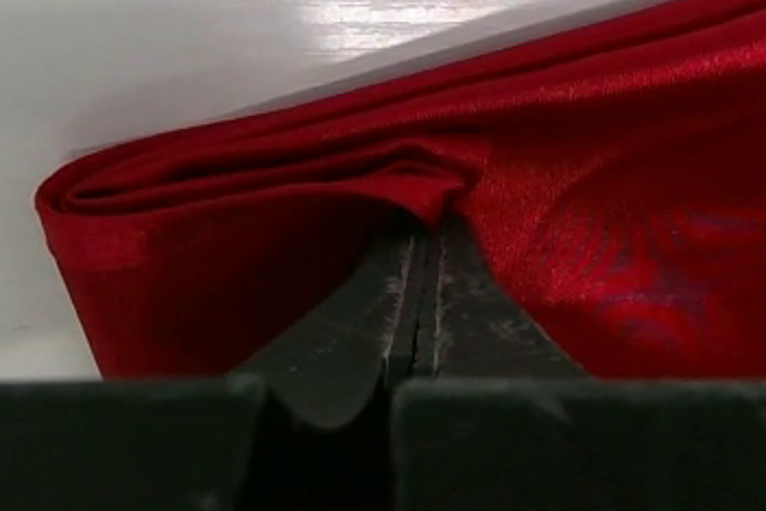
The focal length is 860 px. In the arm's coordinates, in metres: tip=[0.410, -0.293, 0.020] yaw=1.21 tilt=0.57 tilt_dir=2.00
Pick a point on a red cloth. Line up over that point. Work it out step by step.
Red cloth: at (675, 175)
Going straight down, the gripper lands at: (420, 208)
Gap right in the image ≈ 0.056 m
Gap up in the image ≈ -0.007 m (as if seen from straight overhead; perspective puts the point's pixel above the landing spot)
Image right, in the arm's axes = (cos(yaw), sin(yaw)) = (cos(1.21), sin(1.21)) = (0.353, 0.936)
Image up, in the arm's axes = (-sin(yaw), cos(yaw)) = (-0.936, 0.353)
Move = gap right × image right + gap up × image up = 0.056 × (0.353, 0.936) + (-0.007) × (-0.936, 0.353) = (0.026, 0.050) m
New position = tip + move = (0.410, -0.293) + (0.026, 0.050) = (0.436, -0.243) m
Distance to move = √(0.026² + 0.050²) = 0.056 m
Lined up before moving (within 0.02 m)? 0.056 ≥ 0.02, so no
